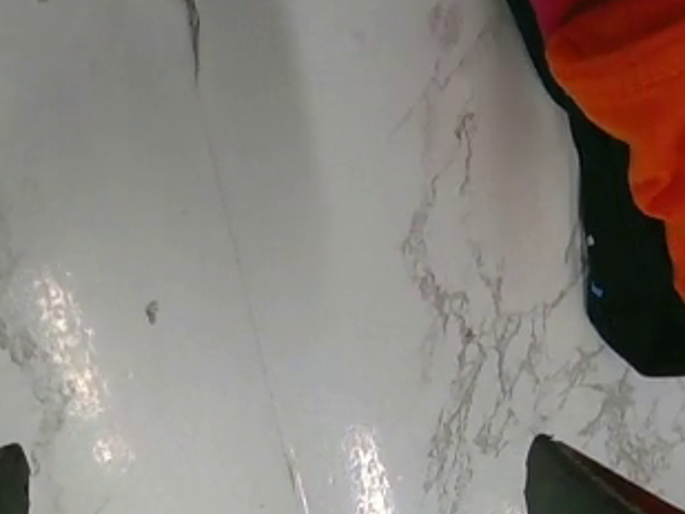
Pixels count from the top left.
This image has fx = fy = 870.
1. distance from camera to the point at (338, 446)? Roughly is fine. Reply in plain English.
Along the camera's viewing axis, the point at (338, 446) is 27 cm out.
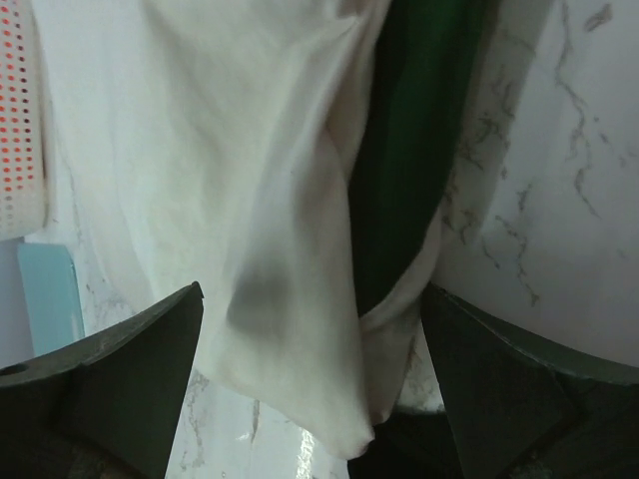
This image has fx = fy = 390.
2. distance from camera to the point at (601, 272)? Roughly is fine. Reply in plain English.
Along the camera's viewing axis, the point at (601, 272) is 11 cm out.
